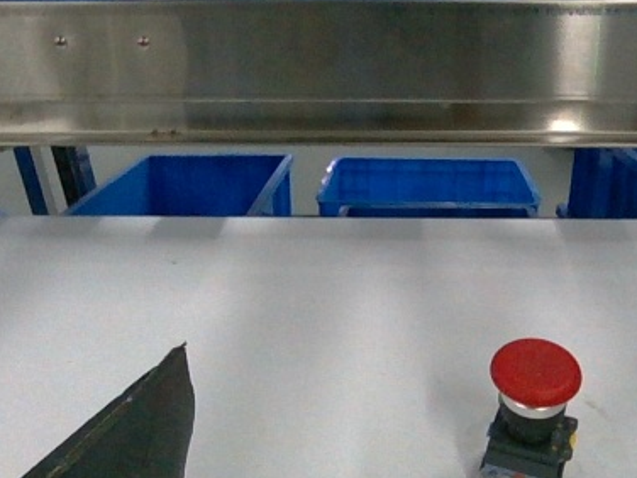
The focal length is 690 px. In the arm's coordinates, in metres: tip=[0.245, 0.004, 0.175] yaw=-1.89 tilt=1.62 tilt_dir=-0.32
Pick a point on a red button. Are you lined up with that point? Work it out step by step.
Red button: pixel (531, 424)
Where the gripper would land if lowered straight down: below the picture
Gap right in the picture ≈ 0.046 m
Gap up in the picture ≈ 0.139 m
Picture right, in the arm's axes = (cos(yaw), sin(yaw)) = (cos(-1.89), sin(-1.89)) = (-0.314, -0.949)
Picture up, in the arm's axes = (-sin(yaw), cos(yaw)) = (0.949, -0.314)
Move = gap right * picture right + gap up * picture up = 0.046 * (-0.314, -0.949) + 0.139 * (0.949, -0.314) = (0.117, -0.087) m
Goal = tip + move = (0.245, 0.004) + (0.117, -0.087) = (0.362, -0.083) m
Length of the move = sqrt(0.117^2 + (-0.087)^2) = 0.146 m
Lined up (within 0.02 m)? 0.146 >= 0.02, so no
